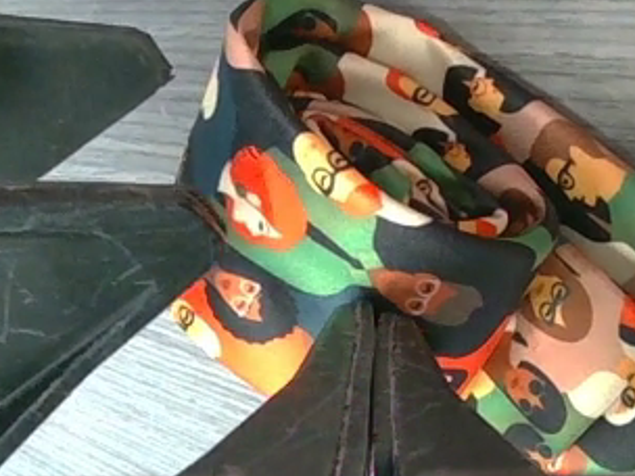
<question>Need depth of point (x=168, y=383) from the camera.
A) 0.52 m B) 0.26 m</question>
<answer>B) 0.26 m</answer>
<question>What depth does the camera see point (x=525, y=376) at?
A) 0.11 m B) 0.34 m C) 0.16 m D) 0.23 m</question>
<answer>C) 0.16 m</answer>
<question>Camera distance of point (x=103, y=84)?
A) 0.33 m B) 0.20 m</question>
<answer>B) 0.20 m</answer>
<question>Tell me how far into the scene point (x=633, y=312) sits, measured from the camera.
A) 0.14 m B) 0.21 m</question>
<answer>A) 0.14 m</answer>
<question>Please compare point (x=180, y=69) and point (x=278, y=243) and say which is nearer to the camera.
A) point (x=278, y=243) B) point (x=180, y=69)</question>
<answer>A) point (x=278, y=243)</answer>
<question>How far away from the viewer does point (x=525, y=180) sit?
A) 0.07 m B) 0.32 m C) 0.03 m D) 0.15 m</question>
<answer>D) 0.15 m</answer>
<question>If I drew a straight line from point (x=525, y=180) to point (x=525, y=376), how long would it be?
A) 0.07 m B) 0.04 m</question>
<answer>B) 0.04 m</answer>
